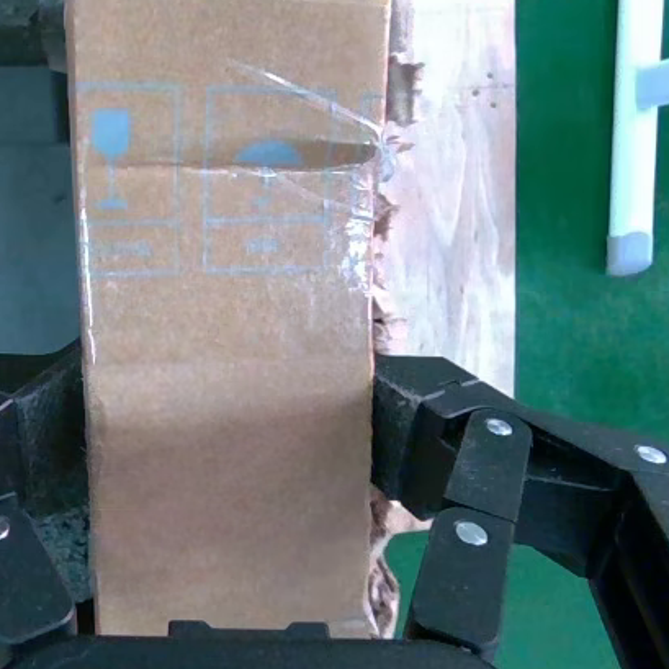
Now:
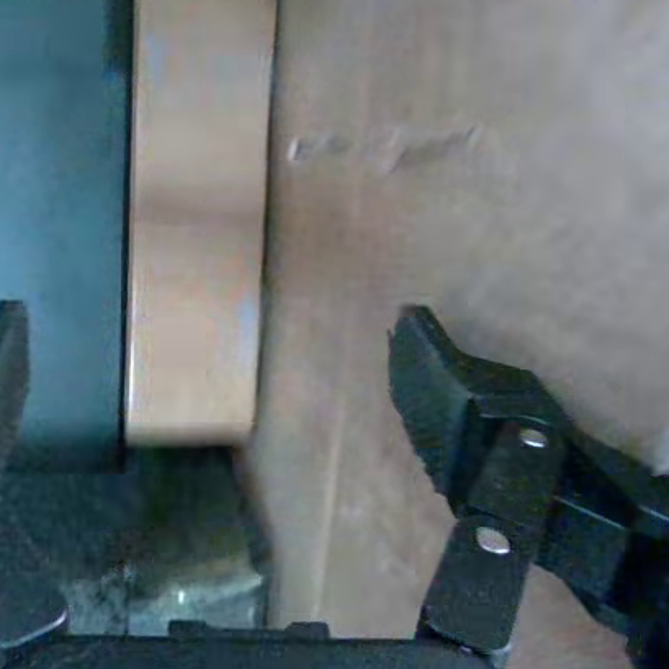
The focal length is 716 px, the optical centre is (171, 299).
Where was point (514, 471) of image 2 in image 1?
on the gripper
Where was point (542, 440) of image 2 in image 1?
on the gripper
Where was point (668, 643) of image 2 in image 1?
on the gripper
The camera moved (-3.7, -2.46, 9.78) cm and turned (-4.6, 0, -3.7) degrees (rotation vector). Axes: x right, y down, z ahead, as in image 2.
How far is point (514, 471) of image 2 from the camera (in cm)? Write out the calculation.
Match in image 1: it moves with the camera, so can't triangulate
Estimated depth ≈ 10.0 cm
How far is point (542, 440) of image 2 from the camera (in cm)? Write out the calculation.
Match in image 1: it moves with the camera, so can't triangulate
Estimated depth ≈ 10.8 cm
